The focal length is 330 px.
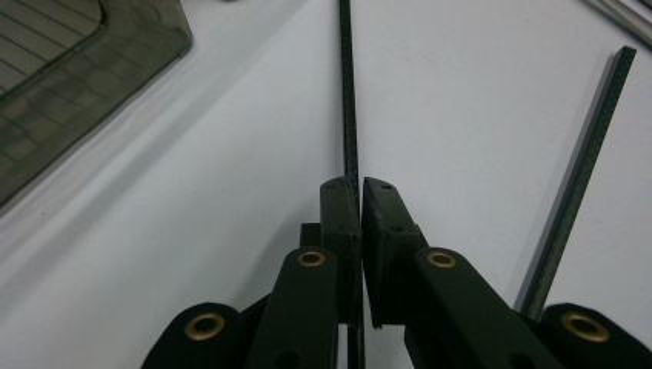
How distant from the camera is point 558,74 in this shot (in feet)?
0.52

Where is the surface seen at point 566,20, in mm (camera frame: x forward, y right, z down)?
(173, 126, -86)

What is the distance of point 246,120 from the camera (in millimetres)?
144

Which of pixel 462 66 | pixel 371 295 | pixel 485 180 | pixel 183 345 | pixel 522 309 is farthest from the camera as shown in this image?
pixel 462 66

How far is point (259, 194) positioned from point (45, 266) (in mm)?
78

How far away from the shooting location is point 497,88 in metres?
0.15

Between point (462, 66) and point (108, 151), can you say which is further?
point (462, 66)

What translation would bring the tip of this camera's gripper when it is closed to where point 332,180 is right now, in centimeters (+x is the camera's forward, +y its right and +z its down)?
(-1.0, -0.8, -0.9)

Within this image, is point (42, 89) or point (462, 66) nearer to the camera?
point (42, 89)

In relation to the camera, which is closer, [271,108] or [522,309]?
[522,309]

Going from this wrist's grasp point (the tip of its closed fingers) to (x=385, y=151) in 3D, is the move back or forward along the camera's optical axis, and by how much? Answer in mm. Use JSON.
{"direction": "forward", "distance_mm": 24}

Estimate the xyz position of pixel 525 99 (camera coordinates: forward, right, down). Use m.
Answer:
(0.150, 0.090, -0.039)

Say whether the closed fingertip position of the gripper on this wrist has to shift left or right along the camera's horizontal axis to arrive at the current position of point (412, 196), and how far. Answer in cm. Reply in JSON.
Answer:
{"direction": "right", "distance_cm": 2.4}

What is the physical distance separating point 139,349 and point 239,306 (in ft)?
0.11

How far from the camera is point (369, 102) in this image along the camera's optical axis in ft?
0.49

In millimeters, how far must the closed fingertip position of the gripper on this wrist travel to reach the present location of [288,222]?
27

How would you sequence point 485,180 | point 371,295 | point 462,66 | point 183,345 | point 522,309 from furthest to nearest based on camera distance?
point 462,66, point 485,180, point 522,309, point 371,295, point 183,345

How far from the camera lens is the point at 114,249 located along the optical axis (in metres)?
0.12

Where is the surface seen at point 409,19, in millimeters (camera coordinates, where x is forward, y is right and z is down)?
(173, 43, -86)

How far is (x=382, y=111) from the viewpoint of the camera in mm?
147

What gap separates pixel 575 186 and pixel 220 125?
147mm

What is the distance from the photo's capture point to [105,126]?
141 mm

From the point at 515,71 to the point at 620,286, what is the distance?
0.10m

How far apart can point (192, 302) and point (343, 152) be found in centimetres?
7.8

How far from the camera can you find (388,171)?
5.27 inches

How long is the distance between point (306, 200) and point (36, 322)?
0.10 m

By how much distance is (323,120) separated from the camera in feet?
0.47
